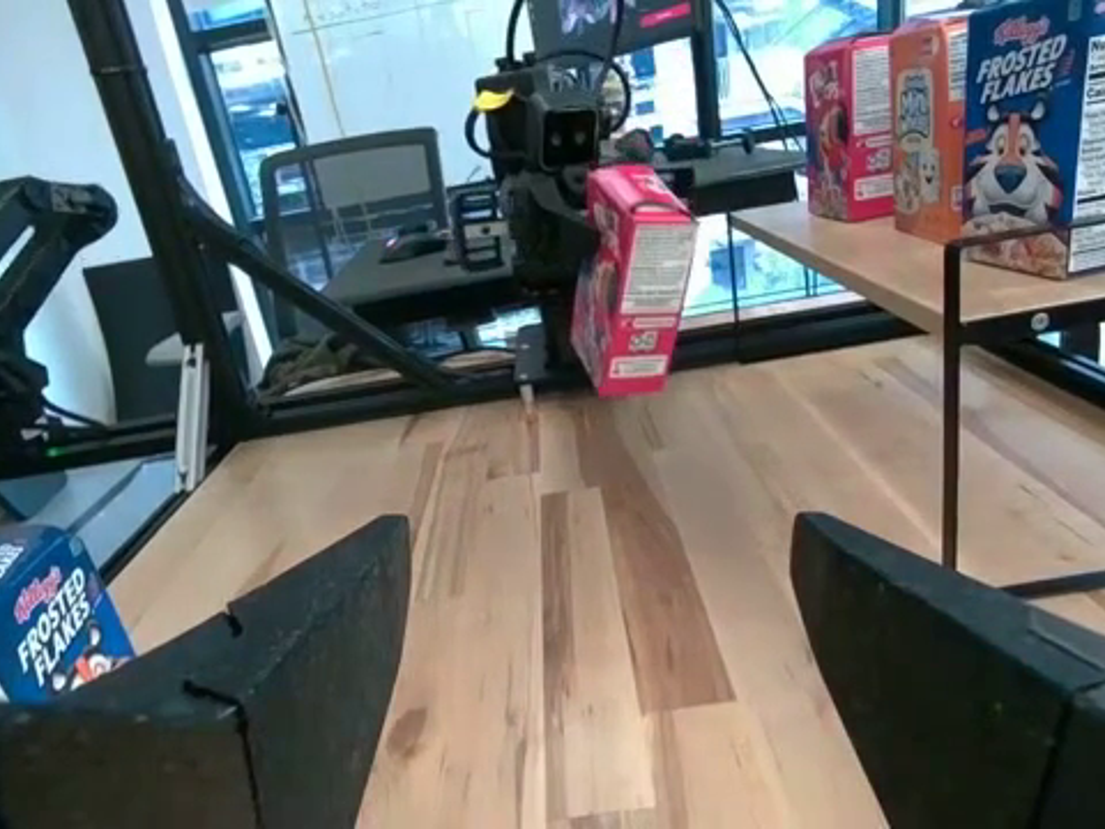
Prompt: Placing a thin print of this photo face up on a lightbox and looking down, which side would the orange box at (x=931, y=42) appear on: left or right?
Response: Right.

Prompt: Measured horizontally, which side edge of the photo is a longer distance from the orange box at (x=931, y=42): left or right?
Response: Left.

